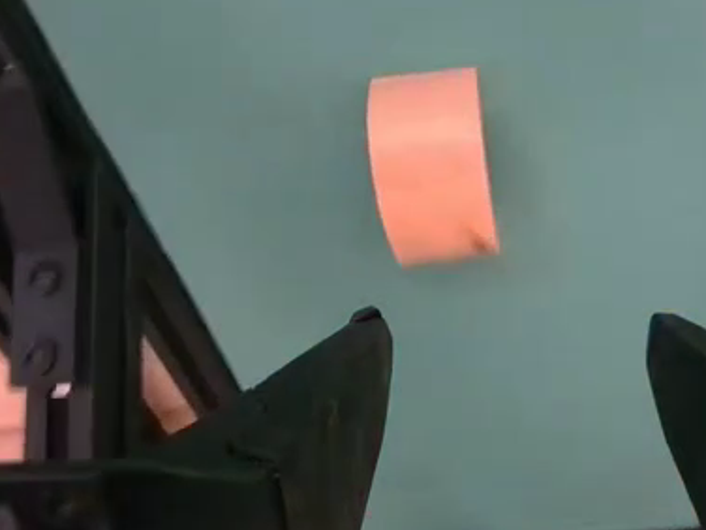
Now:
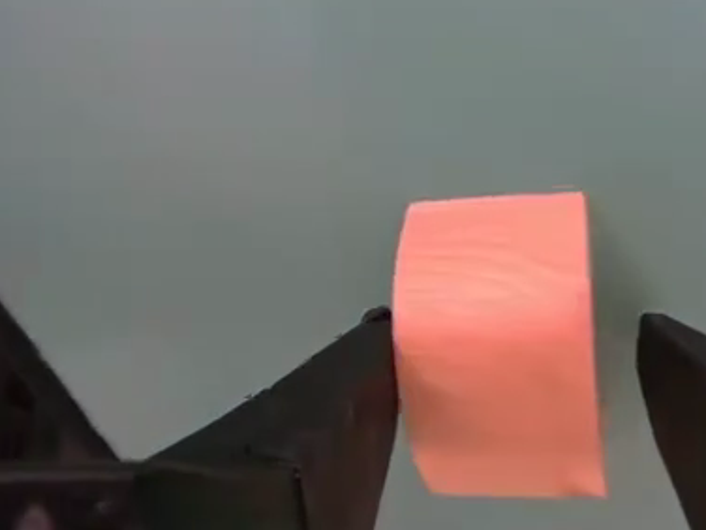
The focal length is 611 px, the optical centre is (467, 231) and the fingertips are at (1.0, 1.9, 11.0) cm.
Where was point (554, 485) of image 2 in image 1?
[467, 243]
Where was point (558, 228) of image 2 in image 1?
[461, 95]
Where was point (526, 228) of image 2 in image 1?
[445, 89]
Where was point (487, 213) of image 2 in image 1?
[422, 82]
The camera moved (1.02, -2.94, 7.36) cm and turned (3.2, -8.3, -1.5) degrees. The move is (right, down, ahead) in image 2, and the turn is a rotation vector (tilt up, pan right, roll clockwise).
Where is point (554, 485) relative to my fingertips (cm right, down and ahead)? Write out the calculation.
In image 1: (467, 243)
Lens distortion: small
Corrected for the turn = (467, 243) rotated by (-3.2, 8.3, 1.5) degrees = (555, 279)
Disparity in y = 279 − 485 = -206 px
Pixels from centre = 279 − 231 = 48 px
Depth = (focal length × move down − pixels from centre × move ahead) ÷ disparity = (611 × (-2.94) − 48 × 7.36) ÷ (-206) = (-1796.34 − 353.28) ÷ (-206) = -2149.62 ÷ (-206) = 10.4 cm
Right of the camera = (x − centre x) × depth ÷ focal length = (554 − 467) × 10.4 ÷ 611 = 1.5 cm
Down from the camera = (y − centre y) × depth ÷ focal length = (485 − 231) × 10.4 ÷ 611 = 4.3 cm
Offset = (right, down, depth) − fingertips = (1.5, 4.3, 10.4) − (1.0, 1.9, 11.0) = (0.5, 2.4, -0.6) cm
Would closing now pinch that exact spot? no
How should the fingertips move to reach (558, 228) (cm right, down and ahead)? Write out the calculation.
In image 1: (461, 95)
Lens distortion: small
Corrected for the turn = (461, 95) rotated by (-3.2, 8.3, 1.5) degrees = (553, 130)
Disparity in y = 130 − 228 = -98 px
Pixels from centre = 130 − 231 = -101 px
Depth = (focal length × move down − pixels from centre × move ahead) ÷ disparity = (611 × (-2.94) − (-101) × 7.36) ÷ (-98) = (-1796.34 − (-743.36)) ÷ (-98) = -1052.98 ÷ (-98) = 10.7 cm
Right of the camera = (x − centre x) × depth ÷ focal length = (558 − 467) × 10.7 ÷ 611 = 1.6 cm
Down from the camera = (y − centre y) × depth ÷ focal length = (228 − 231) × 10.7 ÷ 611 = -0.1 cm
Offset = (right, down, depth) − fingertips = (1.6, -0.1, 10.7) − (1.0, 1.9, 11.0) = (0.6, -2.0, -0.3) cm
Would closing now pinch that exact spot? no
